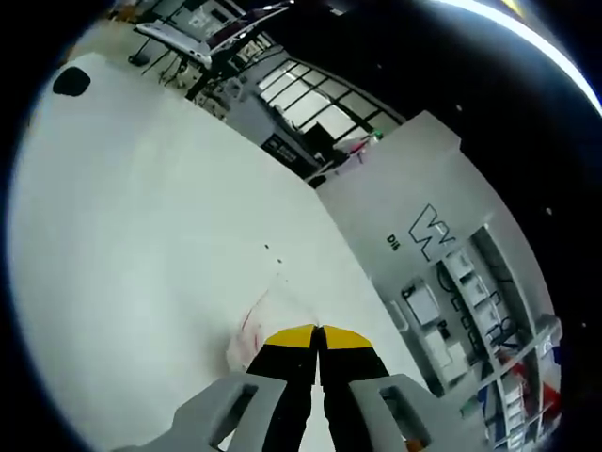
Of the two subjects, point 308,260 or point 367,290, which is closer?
point 308,260

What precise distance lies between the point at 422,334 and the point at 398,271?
2.922 feet

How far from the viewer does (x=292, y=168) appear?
2.402 meters

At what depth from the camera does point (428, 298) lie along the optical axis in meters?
1.802

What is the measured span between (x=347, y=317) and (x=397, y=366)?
28.6cm

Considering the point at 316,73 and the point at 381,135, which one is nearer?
the point at 381,135

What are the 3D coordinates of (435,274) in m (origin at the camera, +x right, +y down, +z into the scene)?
(1.562, 0.508, 2.159)

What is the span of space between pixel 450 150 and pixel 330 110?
2735 millimetres

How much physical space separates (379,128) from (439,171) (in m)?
1.655

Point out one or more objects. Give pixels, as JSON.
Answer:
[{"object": "bag", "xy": [252, 331]}]

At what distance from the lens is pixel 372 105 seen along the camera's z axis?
336.1 cm

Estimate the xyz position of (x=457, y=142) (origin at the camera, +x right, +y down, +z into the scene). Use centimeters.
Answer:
(205.9, -131.9, 206.0)

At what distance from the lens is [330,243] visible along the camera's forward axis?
2.220ft

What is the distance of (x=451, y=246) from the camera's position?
1611mm

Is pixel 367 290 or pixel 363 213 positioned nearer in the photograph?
pixel 367 290

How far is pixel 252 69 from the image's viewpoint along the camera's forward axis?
134.74 inches

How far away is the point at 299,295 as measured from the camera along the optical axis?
33.1 centimetres

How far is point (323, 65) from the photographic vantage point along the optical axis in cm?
376.3
